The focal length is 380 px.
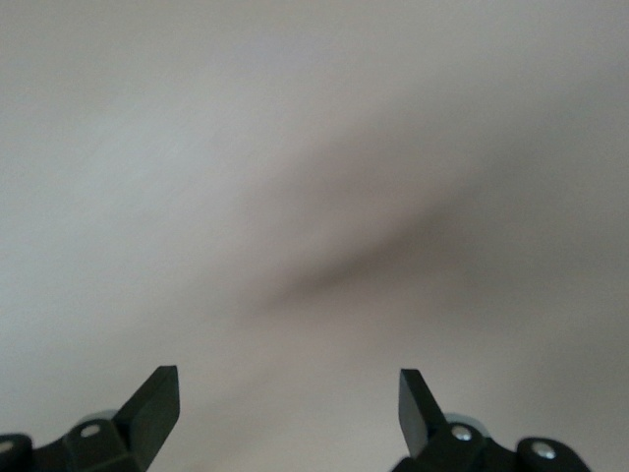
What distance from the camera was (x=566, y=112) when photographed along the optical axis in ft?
0.799

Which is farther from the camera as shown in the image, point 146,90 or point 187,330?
point 187,330

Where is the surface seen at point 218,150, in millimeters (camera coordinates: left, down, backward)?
(62, -55, -239)

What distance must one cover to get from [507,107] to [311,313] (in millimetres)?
187

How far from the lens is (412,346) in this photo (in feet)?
0.901

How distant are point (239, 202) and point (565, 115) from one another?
0.219 m

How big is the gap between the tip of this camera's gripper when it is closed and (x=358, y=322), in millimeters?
112

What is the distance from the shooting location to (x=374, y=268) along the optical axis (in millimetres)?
261

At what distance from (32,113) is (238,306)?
17.4 centimetres

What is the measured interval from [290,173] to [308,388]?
0.156m

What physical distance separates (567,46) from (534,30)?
0.079 ft

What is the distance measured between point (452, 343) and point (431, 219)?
0.308ft

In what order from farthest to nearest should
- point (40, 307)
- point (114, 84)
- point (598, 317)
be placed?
point (598, 317)
point (40, 307)
point (114, 84)

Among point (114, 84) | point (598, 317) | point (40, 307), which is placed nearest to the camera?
point (114, 84)

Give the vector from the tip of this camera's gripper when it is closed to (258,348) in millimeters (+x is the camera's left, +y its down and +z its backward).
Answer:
(30, 19, -106)

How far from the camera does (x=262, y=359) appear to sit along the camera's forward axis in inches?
10.68

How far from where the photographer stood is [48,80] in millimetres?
226

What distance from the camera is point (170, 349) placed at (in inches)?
10.50

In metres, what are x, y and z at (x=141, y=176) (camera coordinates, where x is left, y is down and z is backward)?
(0.112, -0.039, -0.241)

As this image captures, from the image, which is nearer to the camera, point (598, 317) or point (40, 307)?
point (40, 307)

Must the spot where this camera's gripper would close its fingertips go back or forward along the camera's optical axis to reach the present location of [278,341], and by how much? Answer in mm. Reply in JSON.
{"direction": "forward", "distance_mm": 105}

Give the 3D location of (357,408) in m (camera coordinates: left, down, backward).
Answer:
(-0.030, 0.128, -0.283)

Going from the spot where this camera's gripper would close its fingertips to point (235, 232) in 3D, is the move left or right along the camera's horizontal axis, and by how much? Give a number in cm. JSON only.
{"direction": "left", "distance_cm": 4.3}

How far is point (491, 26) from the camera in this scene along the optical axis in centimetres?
23.0

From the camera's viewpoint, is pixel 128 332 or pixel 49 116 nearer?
pixel 49 116

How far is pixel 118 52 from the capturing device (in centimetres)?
22.5

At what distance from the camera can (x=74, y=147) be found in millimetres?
235
